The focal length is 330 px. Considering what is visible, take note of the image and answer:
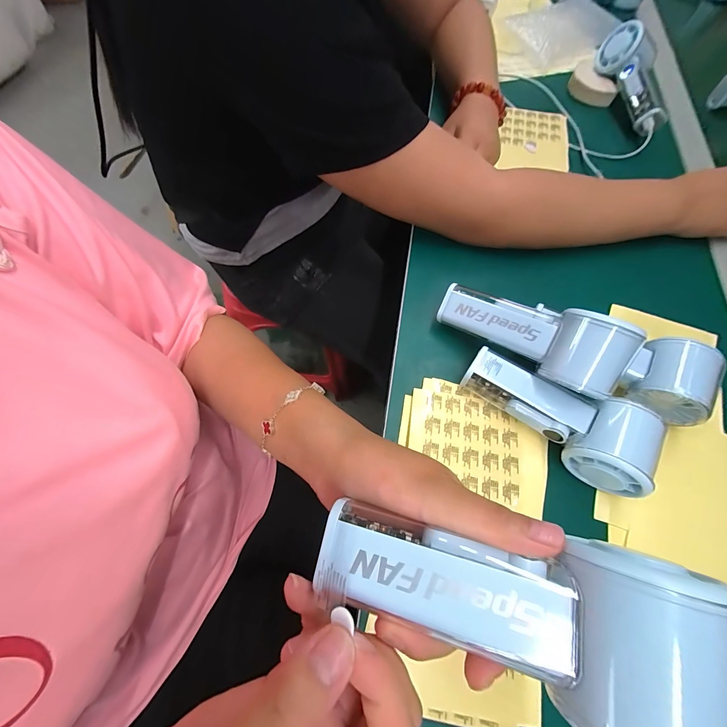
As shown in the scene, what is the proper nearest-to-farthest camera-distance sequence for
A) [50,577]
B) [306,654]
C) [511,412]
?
1. [306,654]
2. [50,577]
3. [511,412]

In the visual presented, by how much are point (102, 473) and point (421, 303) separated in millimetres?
291

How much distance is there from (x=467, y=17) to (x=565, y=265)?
38.1 centimetres

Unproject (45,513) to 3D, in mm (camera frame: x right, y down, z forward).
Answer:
(-155, 73, 159)

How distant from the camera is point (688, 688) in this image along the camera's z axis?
0.332 ft

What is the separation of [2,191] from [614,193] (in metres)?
0.480

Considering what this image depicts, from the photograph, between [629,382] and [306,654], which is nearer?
[306,654]

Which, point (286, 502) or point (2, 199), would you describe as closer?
point (2, 199)

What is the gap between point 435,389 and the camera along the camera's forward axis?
0.991 feet

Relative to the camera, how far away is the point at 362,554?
0.141 meters

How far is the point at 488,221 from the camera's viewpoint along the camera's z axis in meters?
0.326

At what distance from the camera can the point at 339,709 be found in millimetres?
137

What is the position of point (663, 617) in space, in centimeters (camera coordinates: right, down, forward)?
(9.7, 8.2, 10.7)

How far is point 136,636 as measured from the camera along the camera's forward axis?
0.851 ft

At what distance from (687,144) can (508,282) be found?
1.390 ft

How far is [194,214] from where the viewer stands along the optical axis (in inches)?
18.33

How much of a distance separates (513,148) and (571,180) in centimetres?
15.6

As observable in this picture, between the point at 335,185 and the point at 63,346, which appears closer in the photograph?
the point at 63,346

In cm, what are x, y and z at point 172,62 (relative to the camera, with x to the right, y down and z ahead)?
(-19.3, -30.4, 32.6)

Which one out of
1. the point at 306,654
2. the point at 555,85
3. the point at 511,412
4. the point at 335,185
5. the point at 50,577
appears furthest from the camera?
the point at 555,85

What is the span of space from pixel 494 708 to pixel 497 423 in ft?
0.625

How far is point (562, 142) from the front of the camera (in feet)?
1.443

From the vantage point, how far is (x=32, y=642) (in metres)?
0.146
